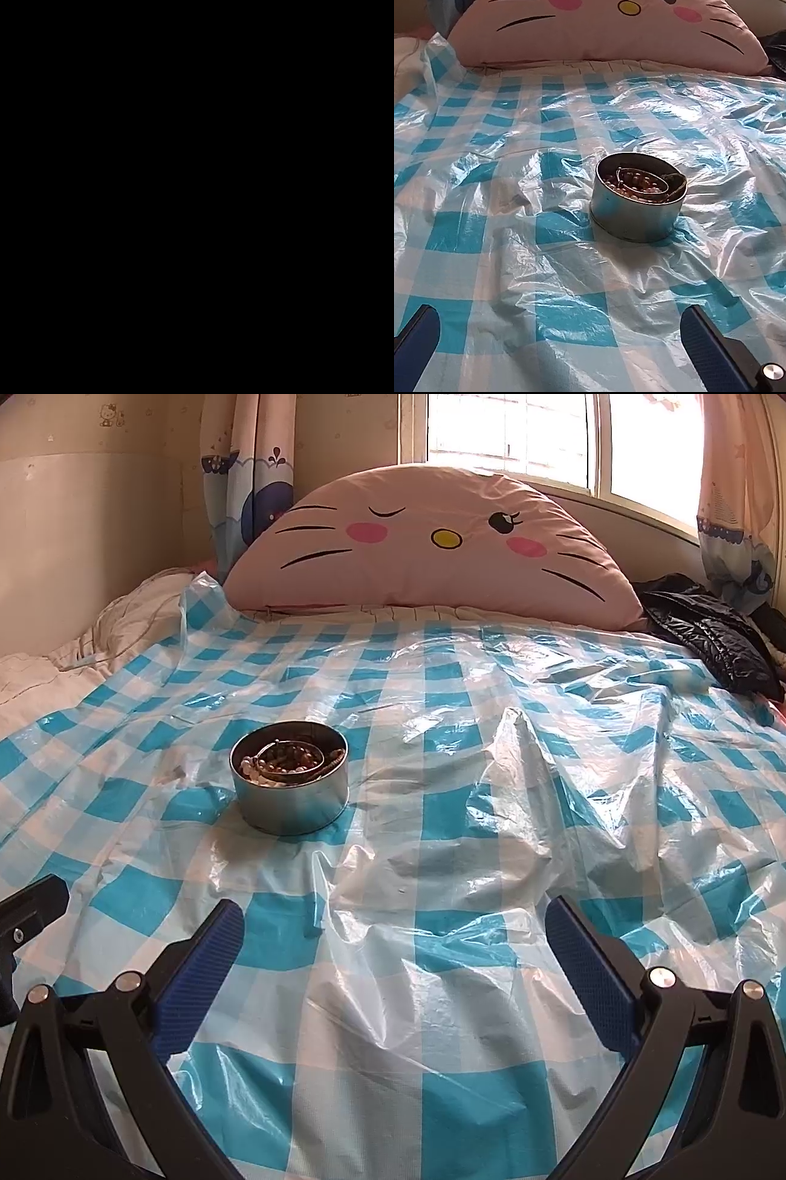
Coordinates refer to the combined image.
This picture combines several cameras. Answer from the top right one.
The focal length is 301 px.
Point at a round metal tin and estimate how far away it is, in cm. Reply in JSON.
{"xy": [637, 205], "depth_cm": 26.7}
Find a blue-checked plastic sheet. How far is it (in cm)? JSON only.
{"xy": [512, 277], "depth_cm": 24.5}
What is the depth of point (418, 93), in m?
0.558
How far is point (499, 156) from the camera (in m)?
0.403
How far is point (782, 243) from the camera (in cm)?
26.2
